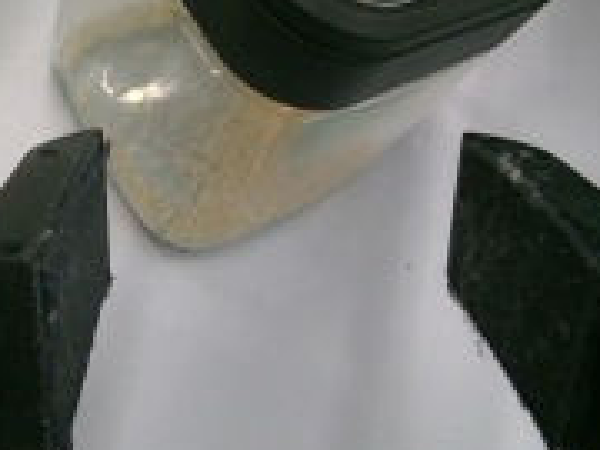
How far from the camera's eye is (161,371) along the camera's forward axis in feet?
0.53

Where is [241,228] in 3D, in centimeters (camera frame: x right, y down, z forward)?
(-1.4, 0.1, 17.2)

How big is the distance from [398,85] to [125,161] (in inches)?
2.62

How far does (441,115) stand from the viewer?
23.2 cm

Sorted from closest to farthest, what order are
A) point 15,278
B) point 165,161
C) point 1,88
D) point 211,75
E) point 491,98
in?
1. point 15,278
2. point 211,75
3. point 165,161
4. point 1,88
5. point 491,98

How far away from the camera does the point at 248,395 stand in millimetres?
168

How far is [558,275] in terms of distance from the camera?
0.266ft

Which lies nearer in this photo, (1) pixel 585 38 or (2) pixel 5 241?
(2) pixel 5 241

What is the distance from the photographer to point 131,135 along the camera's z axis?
6.06 inches

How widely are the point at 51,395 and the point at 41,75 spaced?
0.401 ft

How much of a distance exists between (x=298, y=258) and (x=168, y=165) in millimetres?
51

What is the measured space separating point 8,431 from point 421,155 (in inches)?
6.56

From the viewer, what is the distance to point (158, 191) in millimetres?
158

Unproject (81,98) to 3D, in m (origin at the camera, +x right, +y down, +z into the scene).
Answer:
(-0.052, -0.030, 0.166)

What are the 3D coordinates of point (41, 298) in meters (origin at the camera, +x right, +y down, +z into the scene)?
(-0.026, 0.008, 0.072)

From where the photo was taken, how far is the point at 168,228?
166mm

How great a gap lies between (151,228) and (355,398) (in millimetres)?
63

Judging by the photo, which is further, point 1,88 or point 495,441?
point 495,441

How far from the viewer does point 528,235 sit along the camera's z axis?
8.6 centimetres

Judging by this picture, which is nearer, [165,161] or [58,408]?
[58,408]

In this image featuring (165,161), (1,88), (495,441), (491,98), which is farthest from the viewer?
(491,98)

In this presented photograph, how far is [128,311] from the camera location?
16.3 centimetres

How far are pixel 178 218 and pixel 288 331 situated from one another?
0.131 ft
